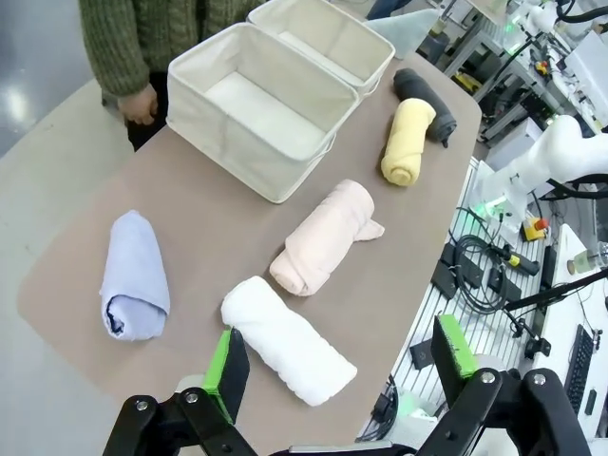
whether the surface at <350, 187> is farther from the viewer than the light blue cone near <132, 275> Yes.
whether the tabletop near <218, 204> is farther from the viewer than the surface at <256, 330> Yes.
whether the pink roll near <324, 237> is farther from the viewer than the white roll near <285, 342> Yes.
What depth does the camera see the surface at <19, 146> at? 127.5 centimetres.
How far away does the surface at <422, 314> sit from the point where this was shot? 79.6 centimetres.
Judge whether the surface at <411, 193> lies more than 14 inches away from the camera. Yes.
